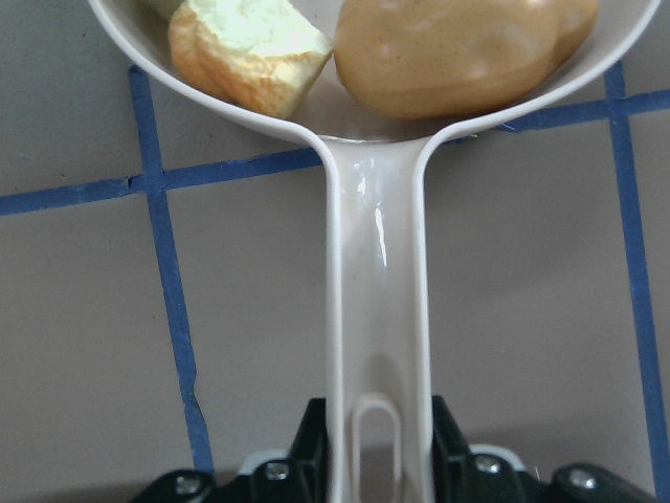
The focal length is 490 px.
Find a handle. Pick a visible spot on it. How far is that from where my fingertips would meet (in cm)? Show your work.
Where the fingertips would meet: pixel (373, 428), depth ≈ 16.0 cm
Handle: pixel (378, 292), depth ≈ 14.9 cm
Ahead = object depth − fingertip depth = 14.9 − 16.0 = -1.1 cm
Right of the fingertips ≈ 0.1 cm
Down from the fingertips ≈ -4.6 cm
Total distance = √(ahead² + right² + down²) = √((-1.1)² + 0.1² + (-4.6)²) = 4.7 cm
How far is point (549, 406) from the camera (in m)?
0.259
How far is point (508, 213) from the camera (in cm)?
25.6
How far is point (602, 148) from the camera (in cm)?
25.5
